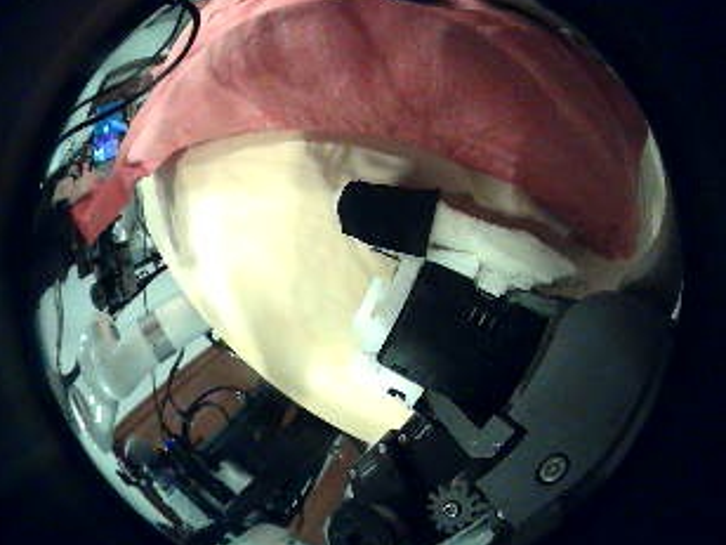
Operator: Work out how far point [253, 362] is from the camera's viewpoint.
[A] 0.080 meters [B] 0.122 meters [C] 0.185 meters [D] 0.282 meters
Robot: C
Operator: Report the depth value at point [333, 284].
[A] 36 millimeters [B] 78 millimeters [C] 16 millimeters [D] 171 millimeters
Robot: B
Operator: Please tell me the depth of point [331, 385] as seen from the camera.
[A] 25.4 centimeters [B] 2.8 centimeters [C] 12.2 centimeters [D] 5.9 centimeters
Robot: C
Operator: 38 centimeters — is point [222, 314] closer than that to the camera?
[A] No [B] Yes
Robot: B
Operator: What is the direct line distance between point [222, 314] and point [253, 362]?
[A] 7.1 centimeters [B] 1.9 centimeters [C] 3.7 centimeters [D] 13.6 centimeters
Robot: A
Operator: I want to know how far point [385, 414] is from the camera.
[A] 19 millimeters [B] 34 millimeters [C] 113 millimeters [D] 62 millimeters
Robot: C
